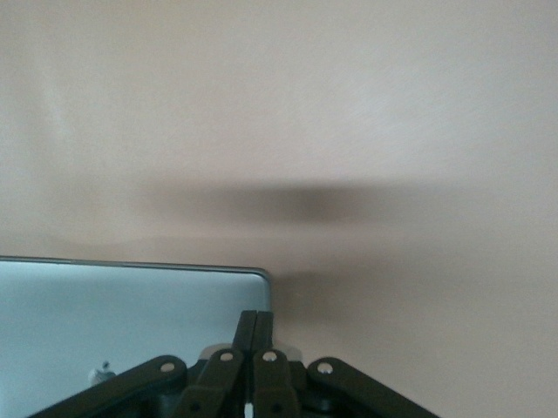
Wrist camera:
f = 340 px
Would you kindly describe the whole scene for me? A black gripper with round silver-coloured fasteners reaches up from the bottom of the picture. To its left is a flat, pale blue-grey object with a dark rim and a rounded corner. Behind them is a plain beige surface with soft, blurry shadows across it.
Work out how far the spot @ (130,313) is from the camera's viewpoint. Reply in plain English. The camera is 28.1 centimeters from the spot @ (130,313).
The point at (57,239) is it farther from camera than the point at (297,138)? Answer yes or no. yes
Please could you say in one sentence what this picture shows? It shows a black robotic gripper in front of a smooth beige surface, beside a pale blue-grey panel with a dark edge.
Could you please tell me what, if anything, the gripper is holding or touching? The gripper doesn't appear to be holding anything, though its fingers overlap a pale blue-grey panel in the view, and it isn't clear whether they touch it.
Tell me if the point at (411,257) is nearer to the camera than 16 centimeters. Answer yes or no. no
